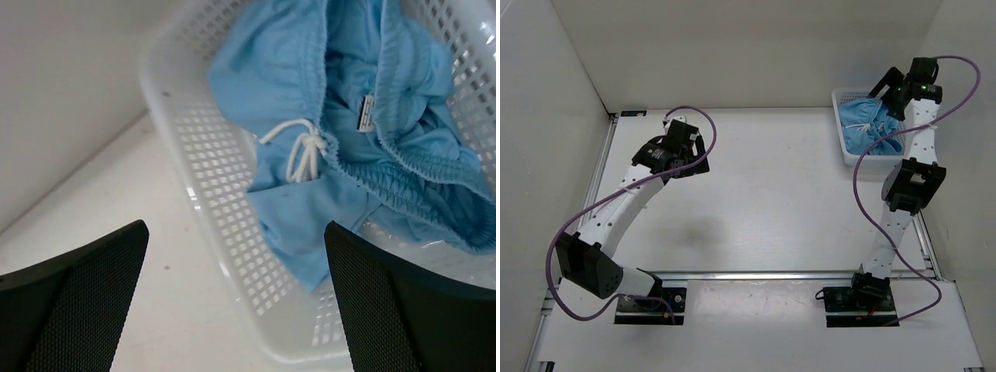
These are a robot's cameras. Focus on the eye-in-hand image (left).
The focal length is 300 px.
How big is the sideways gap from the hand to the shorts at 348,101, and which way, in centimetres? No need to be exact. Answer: 9 cm right.
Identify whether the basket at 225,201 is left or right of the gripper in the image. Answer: Left.
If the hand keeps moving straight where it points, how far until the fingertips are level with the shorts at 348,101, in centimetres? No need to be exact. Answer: About 15 cm.
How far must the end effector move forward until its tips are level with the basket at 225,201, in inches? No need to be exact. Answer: About 4 in.
